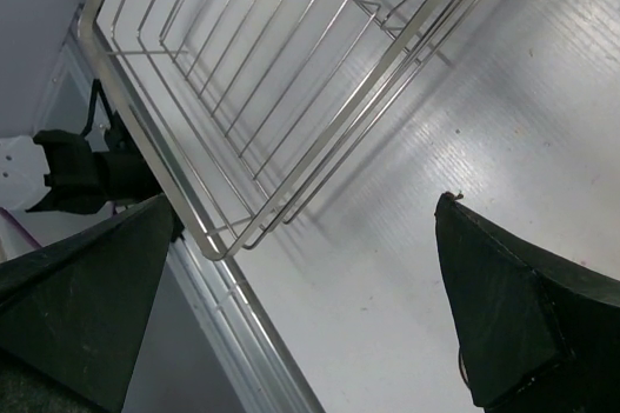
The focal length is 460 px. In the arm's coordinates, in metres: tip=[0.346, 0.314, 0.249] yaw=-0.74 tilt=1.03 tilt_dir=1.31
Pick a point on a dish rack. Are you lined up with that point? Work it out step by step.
Dish rack: at (250, 67)
Going straight down, the gripper lands at: (510, 172)
Error right in the image ≈ -0.261 m
Error up in the image ≈ 0.102 m
Image right, in the arm's axes = (cos(yaw), sin(yaw)) = (cos(-0.74), sin(-0.74)) = (0.738, -0.674)
Image up, in the arm's axes = (-sin(yaw), cos(yaw)) = (0.674, 0.738)
Move = error right * image right + error up * image up = -0.261 * (0.738, -0.674) + 0.102 * (0.674, 0.738) = (-0.124, 0.251) m
Target = tip + move = (0.346, 0.314) + (-0.124, 0.251) = (0.222, 0.565) m
Distance to move = sqrt((-0.124)^2 + 0.251^2) = 0.280 m
Lined up (within 0.02 m)? 0.280 >= 0.02, so no
